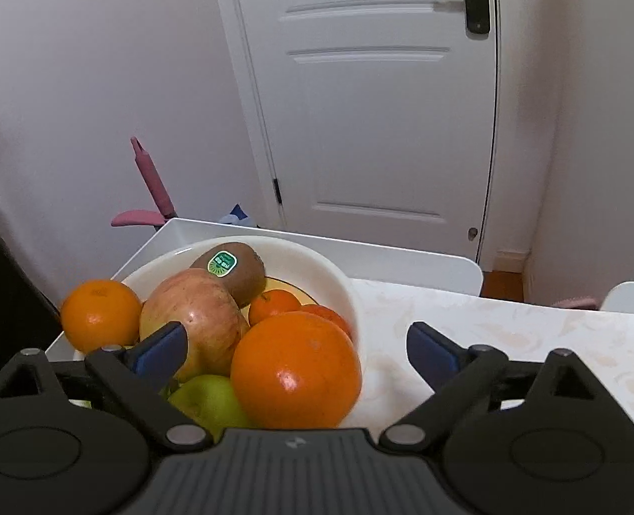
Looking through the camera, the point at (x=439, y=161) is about 1116 mm away.
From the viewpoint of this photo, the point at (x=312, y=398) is 150 mm away.
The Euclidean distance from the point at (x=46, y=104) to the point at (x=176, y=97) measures 414 mm.
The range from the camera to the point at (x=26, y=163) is 544 mm.
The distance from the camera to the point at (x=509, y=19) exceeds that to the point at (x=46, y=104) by 189 mm.
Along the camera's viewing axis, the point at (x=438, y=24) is 836 mm out.
